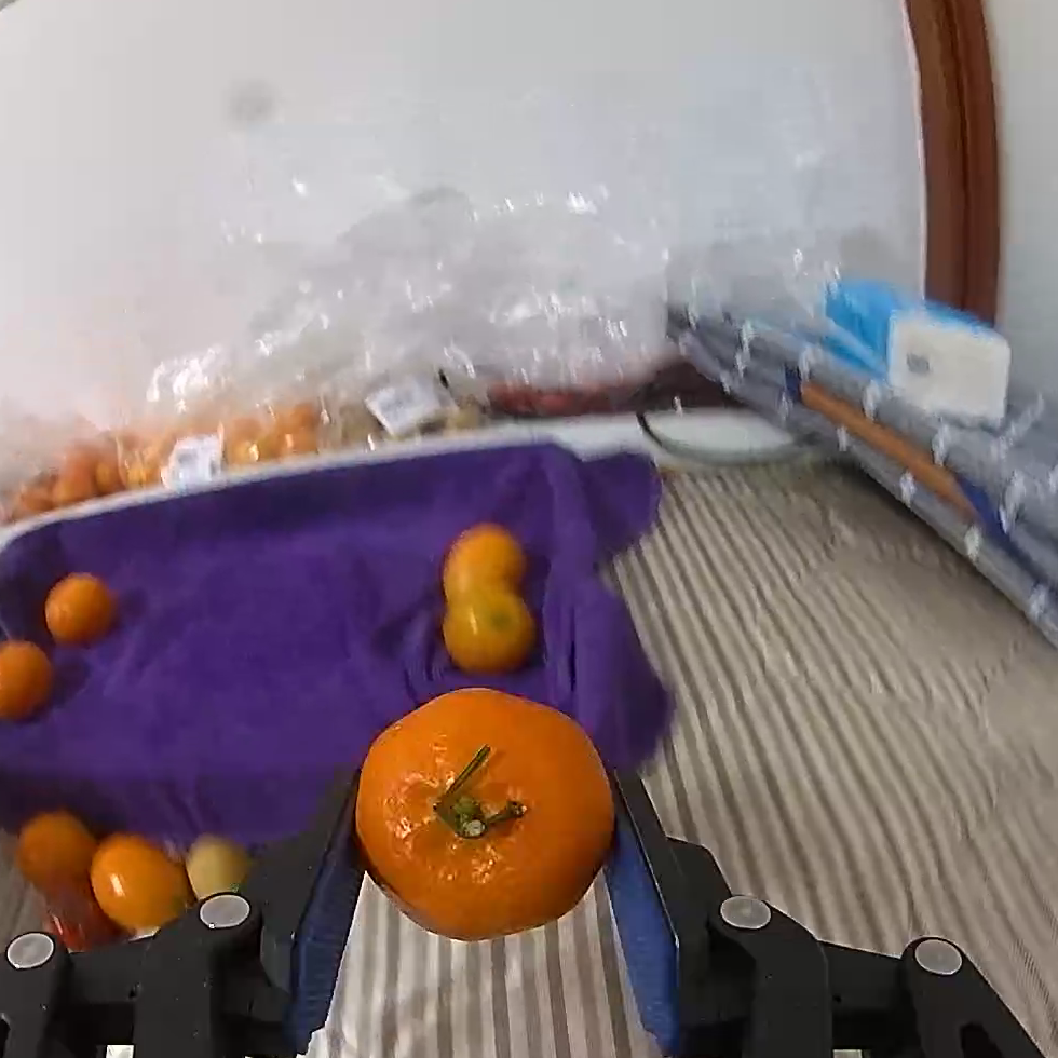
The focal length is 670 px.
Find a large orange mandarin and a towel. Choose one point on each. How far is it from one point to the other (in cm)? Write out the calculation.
Large orange mandarin: pixel (499, 853), depth ≈ 9.3 cm
Towel: pixel (276, 628), depth ≈ 30.3 cm
Difference across the image ≈ 10.4 cm
Depth difference = 30.3 - 9.3 = 21.0 cm
Total distance = sqrt(difference across the image^2 + depth difference^2) = sqrt(10.4^2 + 21.0^2) = 23.4 cm
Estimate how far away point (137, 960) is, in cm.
6.8
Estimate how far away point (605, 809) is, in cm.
10.1
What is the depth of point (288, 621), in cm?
30.5
